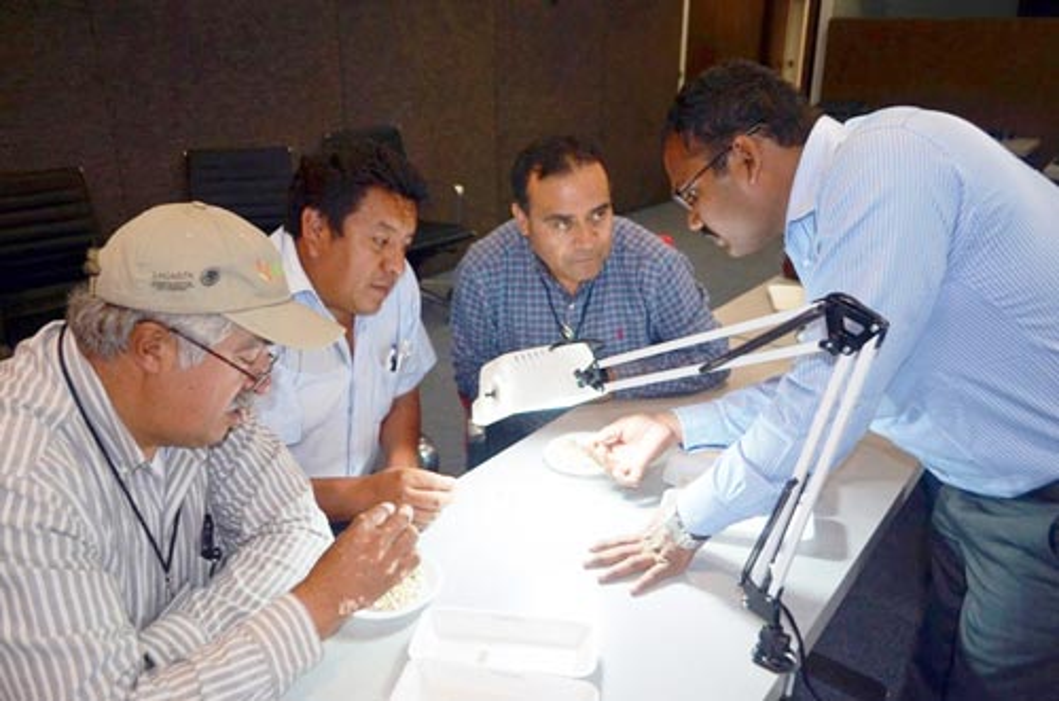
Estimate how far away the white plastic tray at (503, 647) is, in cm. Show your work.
Endpoints: (414, 631), (599, 649)
Physical size ≈ 26.5 cm
Size in the image = √((599 - 414)² + (649 - 631)²) = 186 px
Focal length ≈ 800 px
Depth = focal length × physical size / size in the image = 800 × 26.5 / 186 = 114.0 cm
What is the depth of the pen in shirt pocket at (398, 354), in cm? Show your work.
Endpoints: (404, 340), (390, 372)
Physical size ≈ 9.0 cm
Size in the image = √((404 - 390)² + (372 - 340)²) = 35 px
Depth = focal length × physical size / size in the image = 800 × 9.0 / 35 = 205.7 cm
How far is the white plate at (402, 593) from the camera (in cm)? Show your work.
Endpoints: (361, 620), (432, 561)
Physical size ≈ 14.3 cm
Size in the image = √((432 - 361)² + (620 - 561)²) = 92 px
Depth = focal length × physical size / size in the image = 800 × 14.3 / 92 = 124.3 cm
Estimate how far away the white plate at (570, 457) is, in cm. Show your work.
Endpoints: (543, 450), (604, 474)
Physical size ≈ 14.1 cm
Size in the image = √((604 - 543)² + (474 - 450)²) = 66 px
Depth = focal length × physical size / size in the image = 800 × 14.1 / 66 = 170.9 cm
